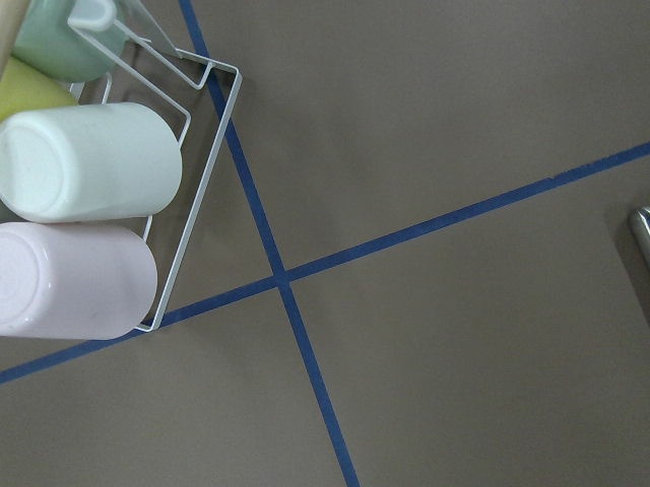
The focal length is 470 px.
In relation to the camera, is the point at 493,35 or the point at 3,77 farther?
the point at 493,35

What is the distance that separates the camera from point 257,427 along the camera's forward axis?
1.261 ft

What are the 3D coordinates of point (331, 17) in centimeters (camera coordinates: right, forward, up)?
(0.5, 39.7, 19.2)

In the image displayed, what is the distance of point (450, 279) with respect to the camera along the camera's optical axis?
0.383 m

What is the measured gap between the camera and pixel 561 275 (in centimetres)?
37.8

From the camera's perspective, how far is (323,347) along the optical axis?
15.17 inches

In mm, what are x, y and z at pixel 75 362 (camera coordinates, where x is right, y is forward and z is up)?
(-209, 394, -97)

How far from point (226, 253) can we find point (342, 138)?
0.135 m

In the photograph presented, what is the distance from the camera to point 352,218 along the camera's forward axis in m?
0.389

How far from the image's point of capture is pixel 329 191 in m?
0.391

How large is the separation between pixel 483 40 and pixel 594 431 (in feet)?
1.077

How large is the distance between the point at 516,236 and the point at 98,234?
305 mm

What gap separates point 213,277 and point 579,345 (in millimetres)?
300

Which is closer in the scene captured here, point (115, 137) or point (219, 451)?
point (115, 137)

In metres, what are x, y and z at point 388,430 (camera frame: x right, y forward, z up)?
(0.051, 0.380, -0.148)

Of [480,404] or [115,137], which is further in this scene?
[480,404]

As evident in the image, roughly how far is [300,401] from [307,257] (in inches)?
4.62

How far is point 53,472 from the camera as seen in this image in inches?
15.37

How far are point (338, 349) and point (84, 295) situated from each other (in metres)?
0.201

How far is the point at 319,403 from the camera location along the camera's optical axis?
1.257 ft

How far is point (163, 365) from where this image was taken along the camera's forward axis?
390 millimetres
